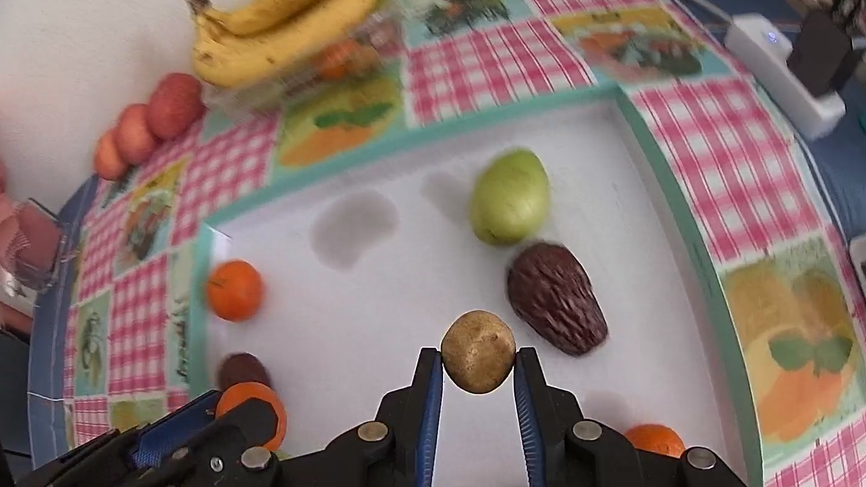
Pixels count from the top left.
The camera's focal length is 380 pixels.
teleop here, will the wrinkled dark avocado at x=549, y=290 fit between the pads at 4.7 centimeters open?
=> yes
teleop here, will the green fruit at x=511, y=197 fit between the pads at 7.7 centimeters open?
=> yes
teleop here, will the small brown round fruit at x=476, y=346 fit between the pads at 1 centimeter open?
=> no
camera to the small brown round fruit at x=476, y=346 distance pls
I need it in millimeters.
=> around 113 millimeters
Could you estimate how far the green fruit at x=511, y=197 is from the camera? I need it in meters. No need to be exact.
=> around 0.17 meters
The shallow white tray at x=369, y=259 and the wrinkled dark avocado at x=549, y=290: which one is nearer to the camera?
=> the wrinkled dark avocado
